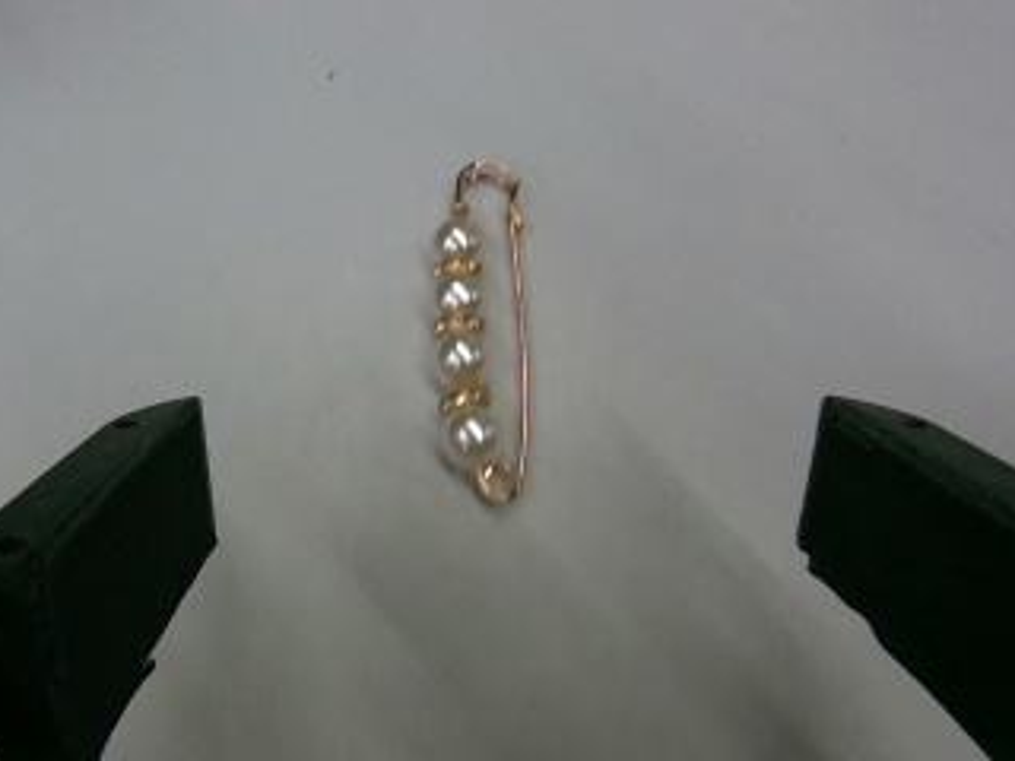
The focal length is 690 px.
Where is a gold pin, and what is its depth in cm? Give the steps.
Position in the image: (458, 331)
Edges: (436, 331), (528, 331)
Size in pixels = 528 - 436 = 92 px
True size ≈ 1.9 cm
Distance from the camera = focal length · true size / size in pixels = 690 · 1.9 / 92 = 14.2 cm
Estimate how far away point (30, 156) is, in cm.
16.1
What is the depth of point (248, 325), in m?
0.142
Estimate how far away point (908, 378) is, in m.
0.136
